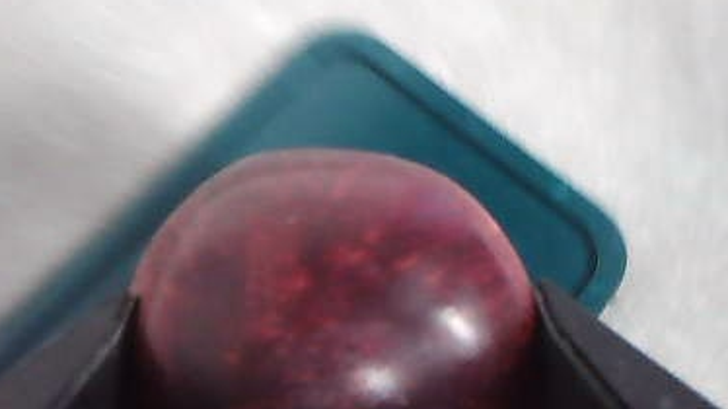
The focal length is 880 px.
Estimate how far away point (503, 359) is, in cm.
10.1
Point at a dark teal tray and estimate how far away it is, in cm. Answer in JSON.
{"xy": [347, 90], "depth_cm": 38.9}
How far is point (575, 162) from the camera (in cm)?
38.2
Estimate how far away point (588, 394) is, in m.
0.095
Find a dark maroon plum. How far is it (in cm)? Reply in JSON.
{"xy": [337, 308], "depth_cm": 9.6}
